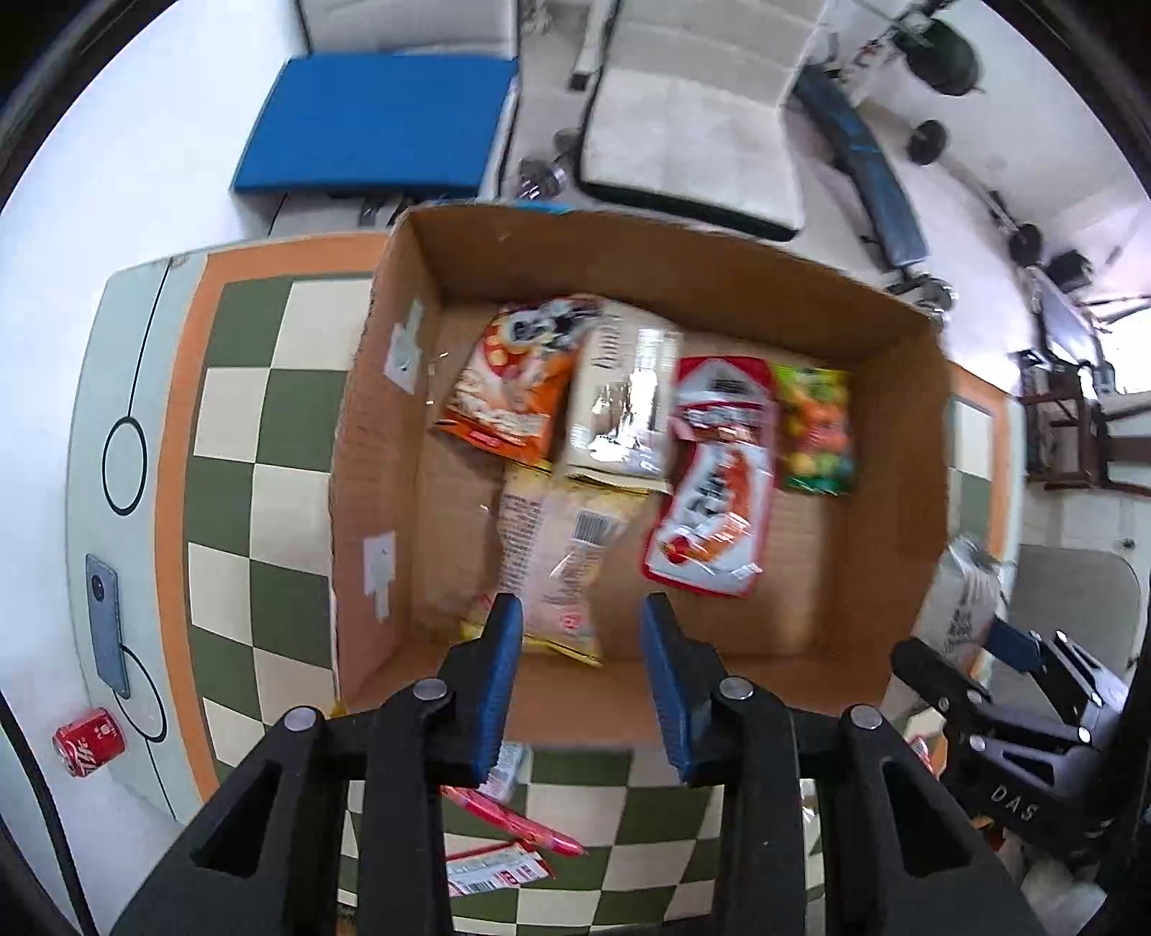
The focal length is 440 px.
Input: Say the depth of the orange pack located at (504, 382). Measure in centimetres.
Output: 23.9 centimetres.
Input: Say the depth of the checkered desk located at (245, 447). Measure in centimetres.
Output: 26.4 centimetres.
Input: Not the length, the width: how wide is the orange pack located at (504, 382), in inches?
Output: 2.4 inches or so.
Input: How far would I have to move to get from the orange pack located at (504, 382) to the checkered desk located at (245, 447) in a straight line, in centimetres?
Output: Around 21.4 centimetres, point to point.
